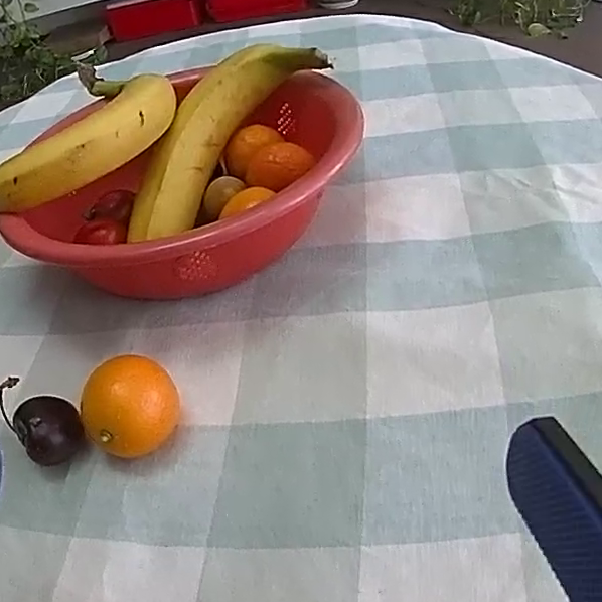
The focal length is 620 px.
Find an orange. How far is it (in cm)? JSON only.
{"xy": [129, 395], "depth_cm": 22.0}
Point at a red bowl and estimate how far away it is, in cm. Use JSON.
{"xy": [308, 109], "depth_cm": 34.6}
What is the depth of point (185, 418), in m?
0.245
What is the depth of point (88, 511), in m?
0.217
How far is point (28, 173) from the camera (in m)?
0.279
